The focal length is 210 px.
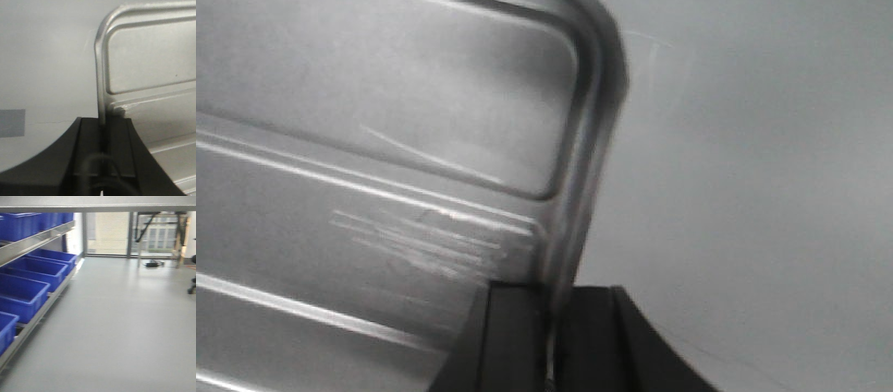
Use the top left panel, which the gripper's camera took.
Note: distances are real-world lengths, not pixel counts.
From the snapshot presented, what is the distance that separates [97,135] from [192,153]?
0.372 ft

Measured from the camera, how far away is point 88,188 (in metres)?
0.077

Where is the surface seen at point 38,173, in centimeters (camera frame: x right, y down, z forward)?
(-1.8, 2.3, 6.3)

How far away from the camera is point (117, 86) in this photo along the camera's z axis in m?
0.130

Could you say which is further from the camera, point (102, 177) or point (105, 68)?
point (105, 68)

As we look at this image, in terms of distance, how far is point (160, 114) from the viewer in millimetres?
159

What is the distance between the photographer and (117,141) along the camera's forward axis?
91mm

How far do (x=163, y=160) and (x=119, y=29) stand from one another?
0.105m

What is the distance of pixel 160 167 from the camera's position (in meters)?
0.076

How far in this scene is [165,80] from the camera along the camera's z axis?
0.469ft

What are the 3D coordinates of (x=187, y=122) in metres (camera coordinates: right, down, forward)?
(0.074, 0.020, 0.172)

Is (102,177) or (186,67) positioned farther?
(186,67)

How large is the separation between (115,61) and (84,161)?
6.7 cm

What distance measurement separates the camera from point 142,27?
0.409ft

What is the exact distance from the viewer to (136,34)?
0.126 meters

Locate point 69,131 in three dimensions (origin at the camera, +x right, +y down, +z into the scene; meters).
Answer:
(-0.014, 0.016, 0.101)

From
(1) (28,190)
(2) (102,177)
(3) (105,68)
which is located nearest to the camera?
(1) (28,190)

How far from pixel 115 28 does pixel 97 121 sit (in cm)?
5.5

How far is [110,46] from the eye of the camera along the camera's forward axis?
12.2cm

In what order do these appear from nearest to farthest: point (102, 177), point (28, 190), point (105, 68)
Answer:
1. point (28, 190)
2. point (102, 177)
3. point (105, 68)

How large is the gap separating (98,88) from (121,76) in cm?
1.9

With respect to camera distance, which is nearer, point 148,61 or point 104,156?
point 104,156

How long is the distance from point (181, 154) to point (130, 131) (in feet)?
0.303
